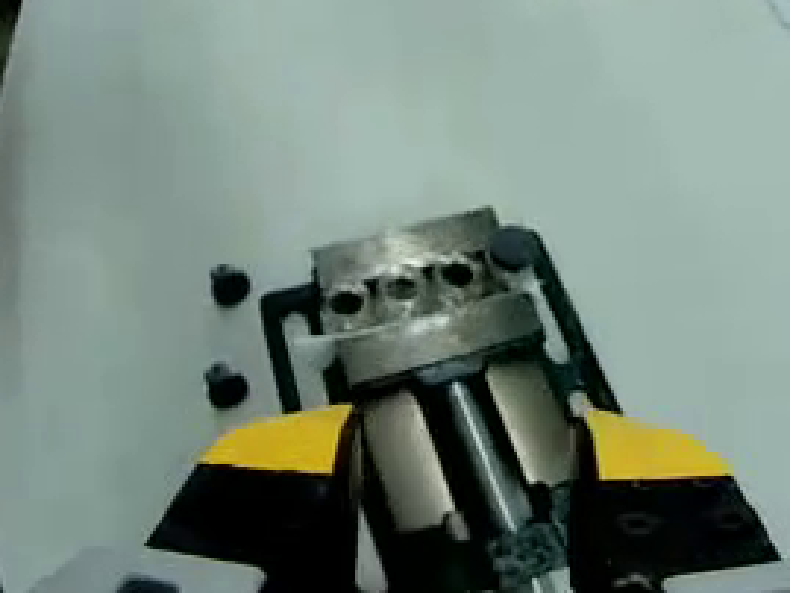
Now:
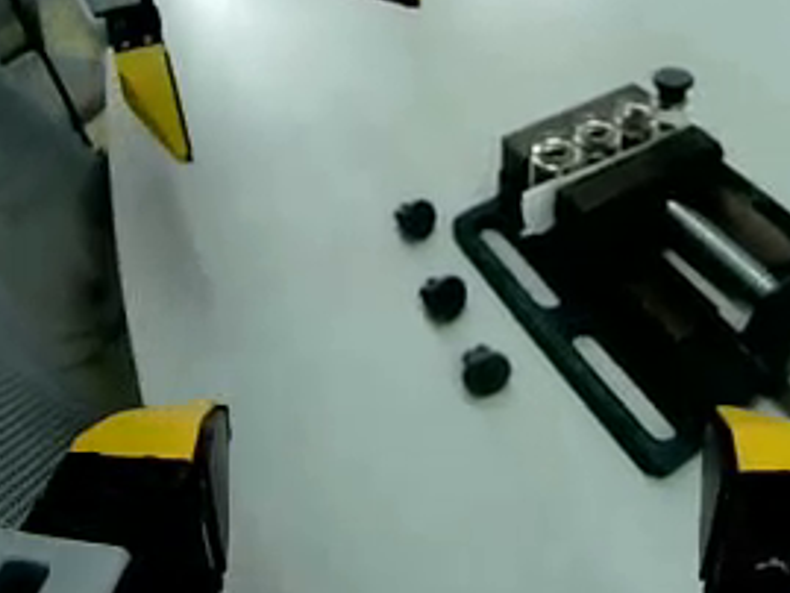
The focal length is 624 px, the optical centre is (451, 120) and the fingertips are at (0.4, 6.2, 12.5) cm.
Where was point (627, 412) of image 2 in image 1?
[348, 561]
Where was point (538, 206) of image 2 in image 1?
[313, 353]
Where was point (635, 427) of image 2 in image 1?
[353, 576]
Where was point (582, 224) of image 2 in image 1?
[347, 391]
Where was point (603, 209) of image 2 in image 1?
[373, 384]
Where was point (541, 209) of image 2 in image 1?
[310, 367]
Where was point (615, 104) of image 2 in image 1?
[453, 235]
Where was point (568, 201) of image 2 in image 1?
[340, 366]
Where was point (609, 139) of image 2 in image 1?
[415, 294]
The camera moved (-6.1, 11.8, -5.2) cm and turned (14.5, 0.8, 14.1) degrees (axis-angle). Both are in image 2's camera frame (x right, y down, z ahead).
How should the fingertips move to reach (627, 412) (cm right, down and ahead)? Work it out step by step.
Match in image 1: (348, 561)
Lens distortion: too large to triangulate
Depth ≈ 20.2 cm
Right of the camera ≈ 6.3 cm
Down from the camera ≈ 10.6 cm
Offset = (right, down, depth) − fingertips = (6.3, 10.6, 20.2) − (0.4, 6.2, 12.5) = (5.9, 4.4, 7.7) cm
Between the fingers? no
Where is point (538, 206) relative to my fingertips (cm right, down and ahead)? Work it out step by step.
Match in image 1: (313, 353)
Lens distortion: noticeable, but triangulation still works here
Corrected for the turn = (313, 353) rotated by (-14.5, -0.8, -14.1) degrees = (374, 590)
Shift in y = 590 − 206 = 384 px
Pixels from centre = 590 − 120 = 470 px
Depth = (focal length × move down − pixels from centre × move ahead) ÷ shift = (624 × 11.8 − 470 × (-5.2)) ÷ 384 = (7363.2 − (-2444)) ÷ 384 = 9807.2 ÷ 384 = 25.5 cm
Right of the camera = (x − centre x) × depth ÷ focal length = (538 − 451) × 25.5 ÷ 624 = 3.6 cm
Down from the camera = (y − centre y) × depth ÷ focal length = (206 − 120) × 25.5 ÷ 624 = 3.5 cm
Offset = (right, down, depth) − fingertips = (3.6, 3.5, 25.5) − (0.4, 6.2, 12.5) = (3.2, -2.7, 13.0) cm
Between the fingers? no
